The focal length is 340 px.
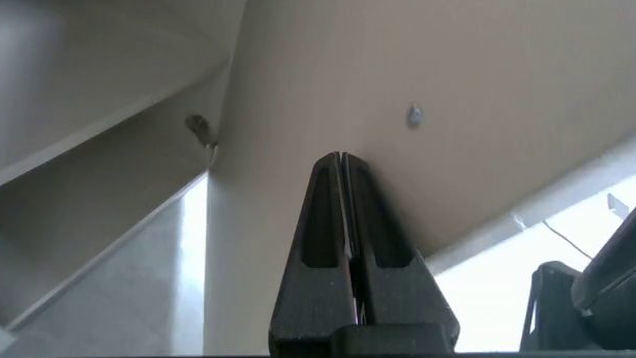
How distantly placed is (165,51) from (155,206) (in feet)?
0.940

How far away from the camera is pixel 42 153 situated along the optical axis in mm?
315

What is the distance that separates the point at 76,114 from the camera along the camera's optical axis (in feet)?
1.133

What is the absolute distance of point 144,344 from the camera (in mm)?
601

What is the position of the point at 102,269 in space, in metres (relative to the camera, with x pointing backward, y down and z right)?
(-0.640, 0.174, -0.413)

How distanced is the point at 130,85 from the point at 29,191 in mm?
308

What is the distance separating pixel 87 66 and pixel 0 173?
0.503 ft

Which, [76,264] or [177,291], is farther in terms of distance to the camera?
[177,291]

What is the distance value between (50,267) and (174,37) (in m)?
0.381

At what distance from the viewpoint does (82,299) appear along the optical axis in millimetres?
598

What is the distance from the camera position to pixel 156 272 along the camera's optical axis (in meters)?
0.673

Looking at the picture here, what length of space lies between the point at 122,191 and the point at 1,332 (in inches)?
9.75

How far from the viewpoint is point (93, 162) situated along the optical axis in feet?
1.953

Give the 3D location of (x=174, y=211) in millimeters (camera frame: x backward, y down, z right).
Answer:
(-753, 73, -322)

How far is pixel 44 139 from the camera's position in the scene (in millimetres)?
320

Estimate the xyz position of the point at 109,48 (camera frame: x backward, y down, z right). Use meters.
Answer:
(-0.407, -0.159, -0.254)

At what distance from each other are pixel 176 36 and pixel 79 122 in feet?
0.619

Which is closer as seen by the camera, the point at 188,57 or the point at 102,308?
the point at 188,57

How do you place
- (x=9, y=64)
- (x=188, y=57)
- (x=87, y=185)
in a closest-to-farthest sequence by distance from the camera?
(x=9, y=64)
(x=188, y=57)
(x=87, y=185)

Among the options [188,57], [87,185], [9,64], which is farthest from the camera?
[87,185]

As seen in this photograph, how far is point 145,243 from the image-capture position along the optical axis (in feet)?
2.273

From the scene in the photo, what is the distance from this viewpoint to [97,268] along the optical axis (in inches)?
25.07

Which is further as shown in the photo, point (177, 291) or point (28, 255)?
point (177, 291)
